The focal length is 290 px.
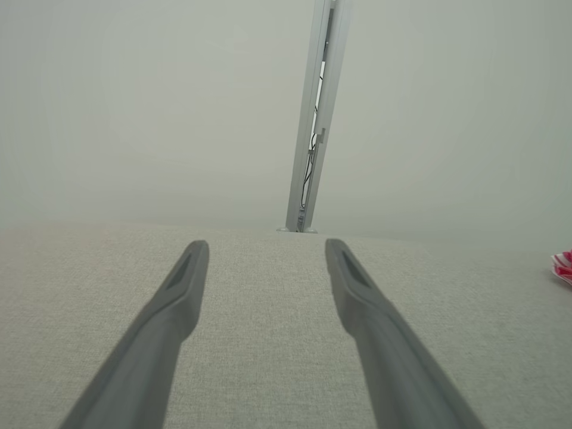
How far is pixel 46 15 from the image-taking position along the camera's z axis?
0.55m

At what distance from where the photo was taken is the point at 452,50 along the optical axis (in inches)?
25.94

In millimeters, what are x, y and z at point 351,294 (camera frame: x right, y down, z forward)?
(18, 22, 79)

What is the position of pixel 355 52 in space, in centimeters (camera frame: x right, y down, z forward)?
(15.0, -35.2, 64.8)

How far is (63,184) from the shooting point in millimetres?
676

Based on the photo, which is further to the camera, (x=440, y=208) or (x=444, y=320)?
(x=440, y=208)

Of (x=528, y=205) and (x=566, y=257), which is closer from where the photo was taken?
(x=566, y=257)

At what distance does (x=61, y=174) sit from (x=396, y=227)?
86.3 cm

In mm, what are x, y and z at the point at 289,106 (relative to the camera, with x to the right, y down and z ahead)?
(8, -244, 669)

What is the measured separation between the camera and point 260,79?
643 mm

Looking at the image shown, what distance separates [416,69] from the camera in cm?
67.0

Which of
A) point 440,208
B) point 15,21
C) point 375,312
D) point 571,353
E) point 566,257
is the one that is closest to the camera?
point 375,312

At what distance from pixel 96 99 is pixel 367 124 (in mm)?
613

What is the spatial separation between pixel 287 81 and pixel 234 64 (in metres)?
0.12

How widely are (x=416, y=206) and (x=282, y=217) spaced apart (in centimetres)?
36.0

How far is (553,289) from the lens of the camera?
404 mm

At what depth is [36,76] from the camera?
1.926 ft

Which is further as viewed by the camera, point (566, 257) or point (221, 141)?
point (221, 141)

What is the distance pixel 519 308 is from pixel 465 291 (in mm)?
61

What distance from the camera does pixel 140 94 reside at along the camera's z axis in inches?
24.63

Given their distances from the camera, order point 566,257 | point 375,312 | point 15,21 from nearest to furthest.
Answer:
point 375,312 < point 566,257 < point 15,21

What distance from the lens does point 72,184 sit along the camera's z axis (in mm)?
679

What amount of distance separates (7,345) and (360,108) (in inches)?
28.13
